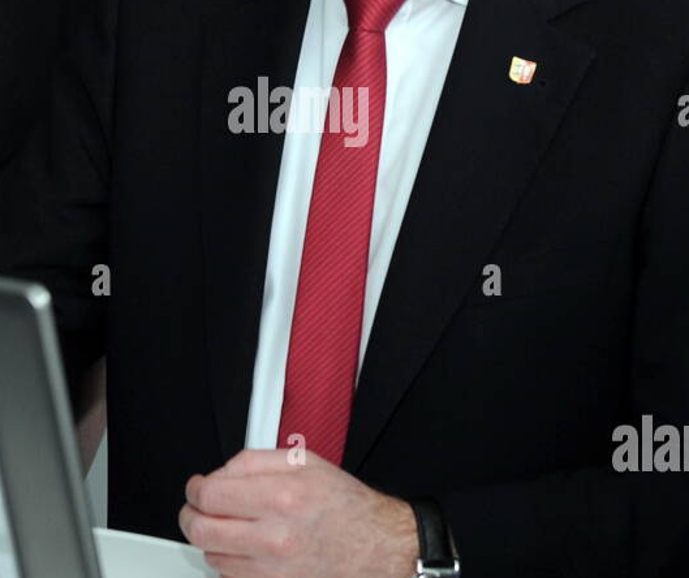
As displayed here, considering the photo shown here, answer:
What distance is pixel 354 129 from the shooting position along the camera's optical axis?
1.98m

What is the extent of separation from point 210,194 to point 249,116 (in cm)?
9

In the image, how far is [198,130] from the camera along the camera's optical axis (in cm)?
207

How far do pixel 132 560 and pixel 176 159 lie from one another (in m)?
0.44

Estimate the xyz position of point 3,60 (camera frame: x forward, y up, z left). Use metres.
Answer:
(2.41, 0.27, 0.40)

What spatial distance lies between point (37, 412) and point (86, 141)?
988 mm

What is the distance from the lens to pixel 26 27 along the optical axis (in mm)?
2422

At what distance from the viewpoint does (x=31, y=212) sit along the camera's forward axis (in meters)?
2.13

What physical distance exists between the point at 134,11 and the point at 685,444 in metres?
0.73

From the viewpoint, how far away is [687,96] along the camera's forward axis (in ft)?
6.34

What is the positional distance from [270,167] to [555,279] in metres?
0.30

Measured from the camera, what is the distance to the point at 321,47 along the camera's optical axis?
208 centimetres

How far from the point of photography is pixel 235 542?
1.70m

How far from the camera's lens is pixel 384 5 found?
2.00 metres

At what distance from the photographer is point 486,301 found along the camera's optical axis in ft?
6.34

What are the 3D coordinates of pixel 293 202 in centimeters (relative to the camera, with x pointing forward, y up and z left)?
(203, 9, 5)

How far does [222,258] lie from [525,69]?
1.13 ft

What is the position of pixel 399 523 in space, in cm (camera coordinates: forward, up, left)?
(177, -20, -5)
